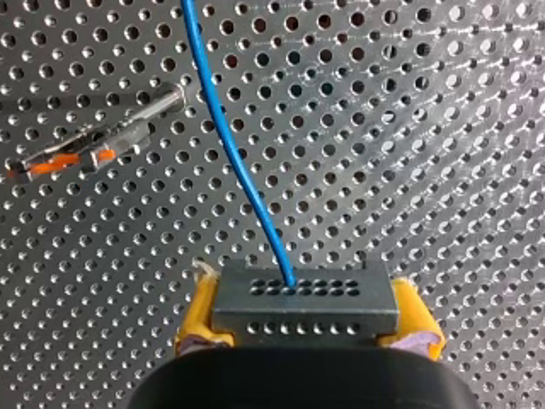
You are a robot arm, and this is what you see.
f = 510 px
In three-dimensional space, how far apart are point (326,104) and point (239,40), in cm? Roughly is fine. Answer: 7
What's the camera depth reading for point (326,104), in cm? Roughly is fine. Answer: 33
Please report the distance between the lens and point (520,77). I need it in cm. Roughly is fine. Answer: 32
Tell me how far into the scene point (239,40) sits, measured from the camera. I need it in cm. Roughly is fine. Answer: 33
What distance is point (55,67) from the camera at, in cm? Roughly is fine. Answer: 34
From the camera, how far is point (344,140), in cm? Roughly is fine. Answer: 34
